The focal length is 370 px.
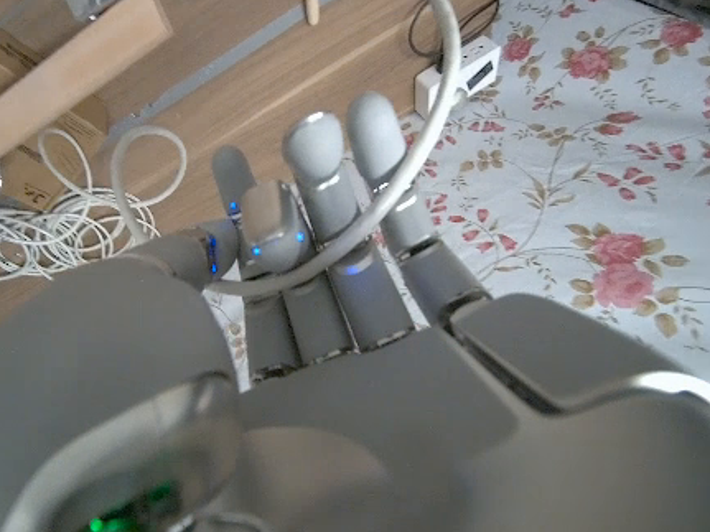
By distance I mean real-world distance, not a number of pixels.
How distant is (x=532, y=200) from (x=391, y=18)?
0.332 meters

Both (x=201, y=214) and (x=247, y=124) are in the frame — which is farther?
(x=201, y=214)

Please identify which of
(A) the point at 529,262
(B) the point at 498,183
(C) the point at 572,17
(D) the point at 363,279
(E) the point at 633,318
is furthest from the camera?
(C) the point at 572,17

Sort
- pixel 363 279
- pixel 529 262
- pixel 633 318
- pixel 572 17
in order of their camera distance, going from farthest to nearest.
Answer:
pixel 572 17, pixel 529 262, pixel 633 318, pixel 363 279

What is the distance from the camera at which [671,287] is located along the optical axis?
51.6 centimetres

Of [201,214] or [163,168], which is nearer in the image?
[163,168]

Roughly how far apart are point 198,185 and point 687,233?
2.240ft

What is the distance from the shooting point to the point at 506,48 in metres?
0.762

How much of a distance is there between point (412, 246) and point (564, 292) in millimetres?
476

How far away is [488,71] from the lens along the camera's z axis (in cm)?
72.4

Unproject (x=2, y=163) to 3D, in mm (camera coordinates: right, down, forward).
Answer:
(-415, -112, 358)

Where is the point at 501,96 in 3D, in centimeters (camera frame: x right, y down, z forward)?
(25.7, -28.6, 73.9)

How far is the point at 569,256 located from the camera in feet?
1.823

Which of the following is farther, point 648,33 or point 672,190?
point 648,33

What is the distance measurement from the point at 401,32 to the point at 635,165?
1.250 ft

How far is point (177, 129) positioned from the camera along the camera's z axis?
20.33 inches

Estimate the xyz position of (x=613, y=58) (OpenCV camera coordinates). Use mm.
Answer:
(406, -310, 694)

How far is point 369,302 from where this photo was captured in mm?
109

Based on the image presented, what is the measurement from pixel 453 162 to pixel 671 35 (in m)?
0.351

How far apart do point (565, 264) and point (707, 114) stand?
0.986 feet

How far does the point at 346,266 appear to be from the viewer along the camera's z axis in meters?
0.114

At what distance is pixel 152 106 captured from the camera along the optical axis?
0.474 metres

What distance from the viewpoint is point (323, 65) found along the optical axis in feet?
1.902
